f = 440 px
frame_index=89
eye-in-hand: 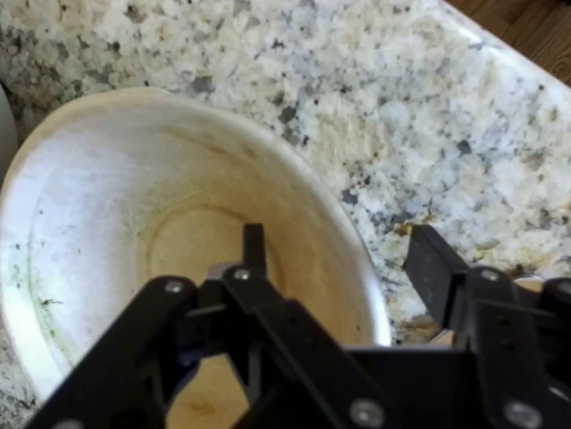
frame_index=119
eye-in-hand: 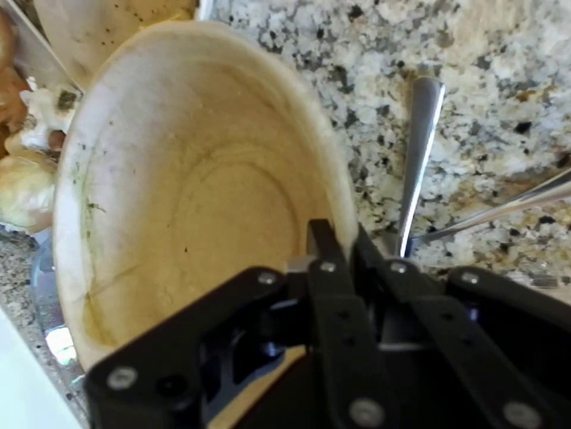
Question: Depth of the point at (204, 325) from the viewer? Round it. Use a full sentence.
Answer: The depth at the point at (204, 325) is 4 inches.

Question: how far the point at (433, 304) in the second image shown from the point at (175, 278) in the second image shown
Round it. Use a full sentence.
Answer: Measured in 3D, the distance from the point at (433, 304) in the second image shown to the point at (175, 278) in the second image shown is 7 inches.

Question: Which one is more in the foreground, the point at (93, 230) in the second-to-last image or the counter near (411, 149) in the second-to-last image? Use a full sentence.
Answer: For the point at (93, 230) in the second-to-last image versus the counter near (411, 149) in the second-to-last image, closer to the camera is the counter near (411, 149) in the second-to-last image.

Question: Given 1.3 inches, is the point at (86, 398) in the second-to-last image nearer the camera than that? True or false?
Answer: False.

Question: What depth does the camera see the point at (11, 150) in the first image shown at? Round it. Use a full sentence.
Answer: The camera sees the point at (11, 150) in the first image shown at a depth of 8 inches.

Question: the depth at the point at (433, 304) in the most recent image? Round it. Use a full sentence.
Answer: The camera sees the point at (433, 304) in the most recent image at a depth of 4 inches.

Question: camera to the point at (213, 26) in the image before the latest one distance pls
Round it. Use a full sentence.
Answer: The depth at the point at (213, 26) in the image before the latest one is 9 inches.

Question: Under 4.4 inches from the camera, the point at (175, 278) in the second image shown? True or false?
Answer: False.

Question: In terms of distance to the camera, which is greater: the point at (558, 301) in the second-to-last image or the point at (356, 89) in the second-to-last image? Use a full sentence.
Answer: Seen from the camera, of the point at (558, 301) in the second-to-last image and the point at (356, 89) in the second-to-last image the further one is the point at (356, 89) in the second-to-last image.

